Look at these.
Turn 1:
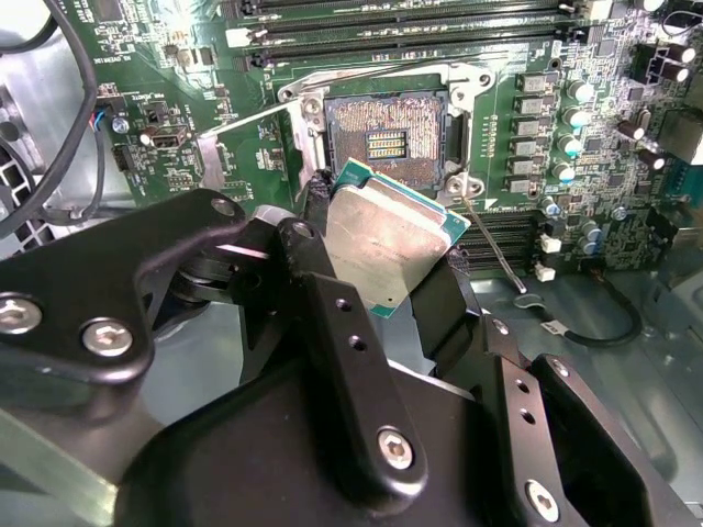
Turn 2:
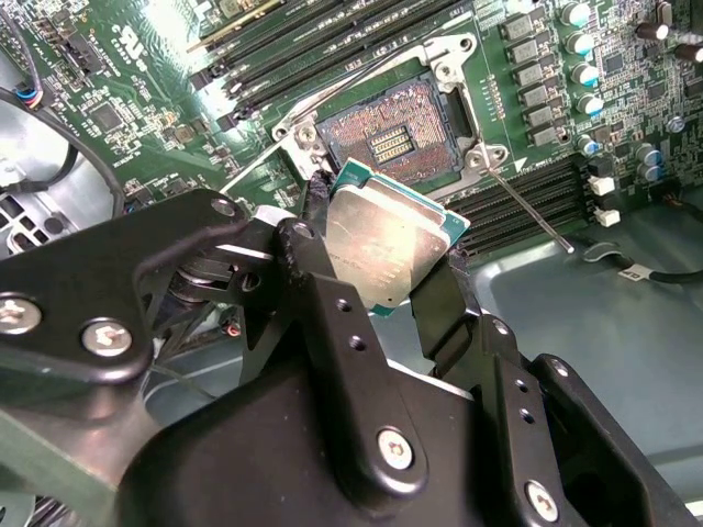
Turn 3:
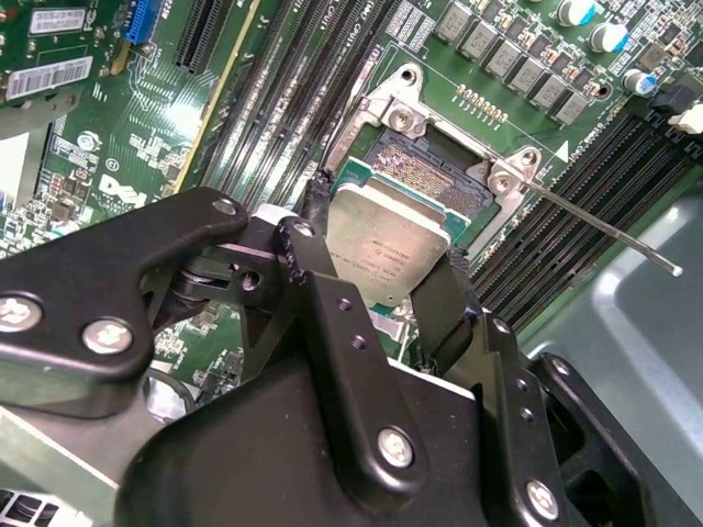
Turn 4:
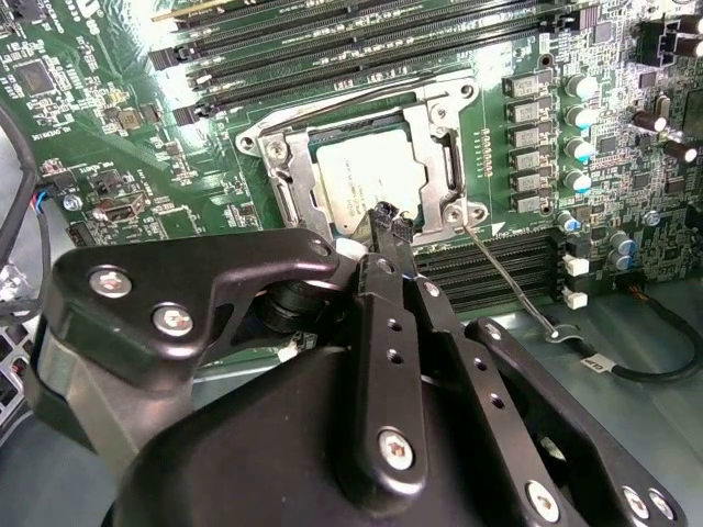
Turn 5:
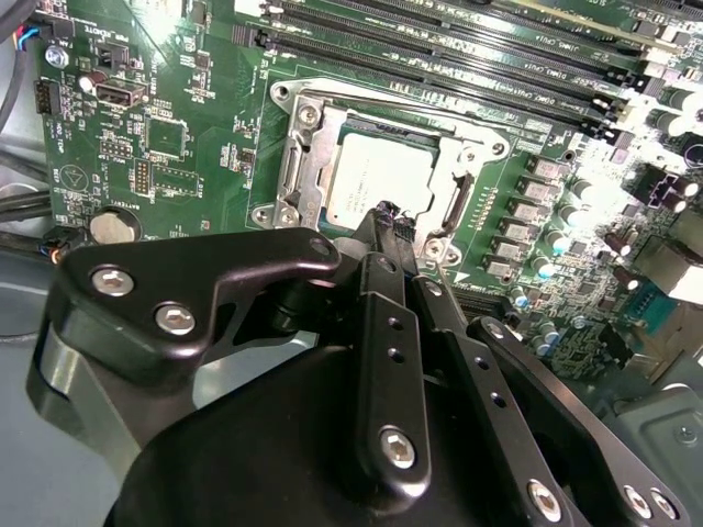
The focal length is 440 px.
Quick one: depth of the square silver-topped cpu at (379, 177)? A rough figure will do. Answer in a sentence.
It's about 18 cm away.
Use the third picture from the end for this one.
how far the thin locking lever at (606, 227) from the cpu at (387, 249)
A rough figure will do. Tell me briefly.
Roughly 7 cm in a straight line.
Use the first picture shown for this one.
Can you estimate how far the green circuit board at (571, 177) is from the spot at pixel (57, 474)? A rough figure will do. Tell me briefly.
About 24 cm apart.
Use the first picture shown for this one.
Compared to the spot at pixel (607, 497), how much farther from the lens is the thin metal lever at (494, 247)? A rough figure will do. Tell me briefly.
By about 16 cm.
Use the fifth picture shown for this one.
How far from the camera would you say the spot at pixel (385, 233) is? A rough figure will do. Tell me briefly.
Roughly 15 cm.
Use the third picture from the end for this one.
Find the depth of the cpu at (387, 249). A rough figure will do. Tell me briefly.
Maybe 15 cm.
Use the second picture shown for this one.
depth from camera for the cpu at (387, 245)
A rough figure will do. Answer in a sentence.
I'd estimate 15 cm.
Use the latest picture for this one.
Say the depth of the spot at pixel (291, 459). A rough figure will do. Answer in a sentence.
I'd estimate 6 cm.
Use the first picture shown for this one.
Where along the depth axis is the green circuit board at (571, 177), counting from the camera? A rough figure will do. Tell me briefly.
22 cm.
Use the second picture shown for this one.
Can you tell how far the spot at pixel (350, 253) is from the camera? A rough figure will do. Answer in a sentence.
It's roughly 15 cm from the lens.
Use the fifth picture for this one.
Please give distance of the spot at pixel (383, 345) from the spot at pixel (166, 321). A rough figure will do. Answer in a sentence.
It's about 4 cm.
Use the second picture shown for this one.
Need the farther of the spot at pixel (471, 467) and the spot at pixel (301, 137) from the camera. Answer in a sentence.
I'd go with the spot at pixel (301, 137).
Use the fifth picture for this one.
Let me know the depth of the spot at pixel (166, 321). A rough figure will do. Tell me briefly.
Close to 7 cm.
